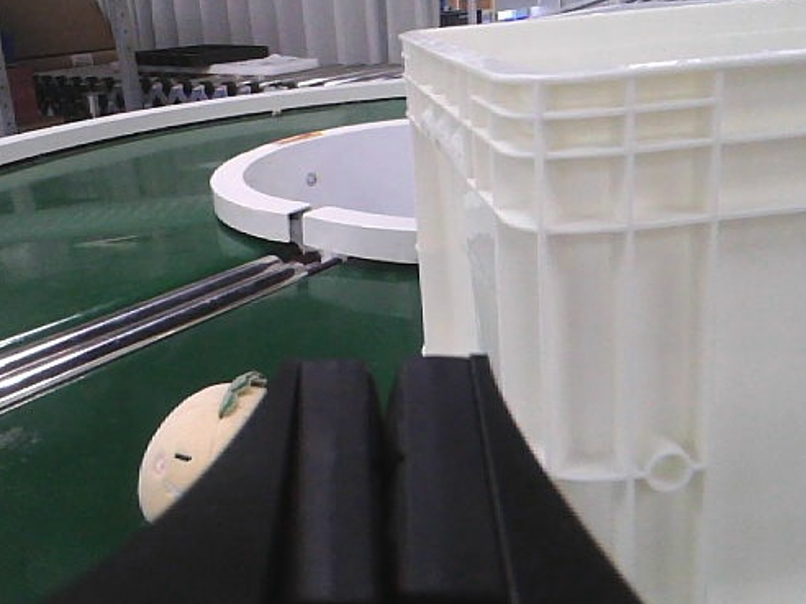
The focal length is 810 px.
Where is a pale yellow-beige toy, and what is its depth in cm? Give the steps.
Location: (192, 436)
Opposite edges: (140, 494), (246, 375)
Size in pixels = sqrt((246 - 140)^2 + (494 - 375)^2) = 159 px
True size ≈ 7.0 cm
Distance from the camera = focal length * true size / size in pixels = 810 * 7.0 / 159 = 35.7 cm
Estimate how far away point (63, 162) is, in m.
1.345
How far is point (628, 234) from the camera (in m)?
0.257
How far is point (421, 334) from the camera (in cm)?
59.7
